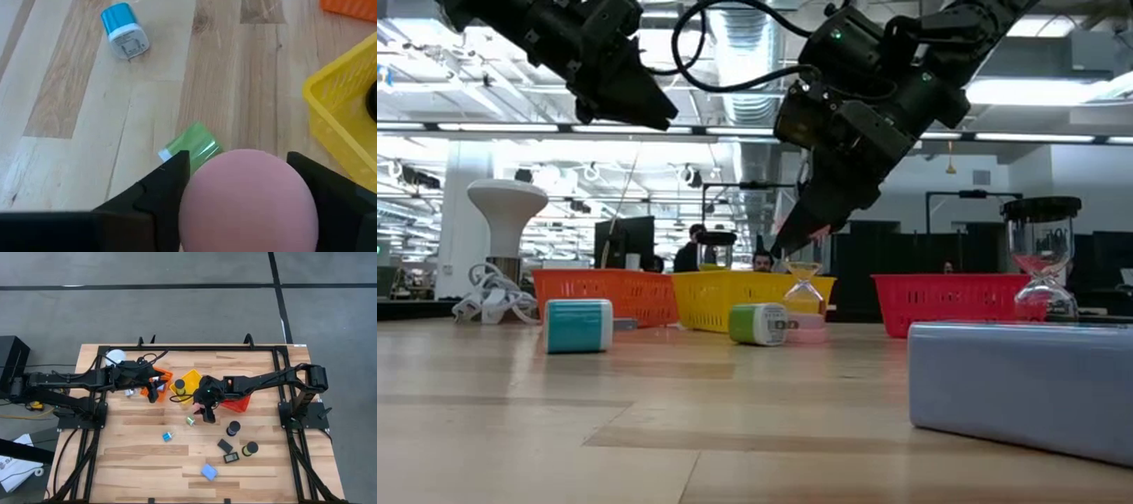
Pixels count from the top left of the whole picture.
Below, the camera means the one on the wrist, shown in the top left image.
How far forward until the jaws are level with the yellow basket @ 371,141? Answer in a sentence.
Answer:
Projected onto the approach axis, the distance from the fingertips to the yellow basket @ 371,141 comes to 0.064 m.
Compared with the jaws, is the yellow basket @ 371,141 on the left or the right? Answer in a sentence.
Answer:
The yellow basket @ 371,141 is positioned to the gripper's right.
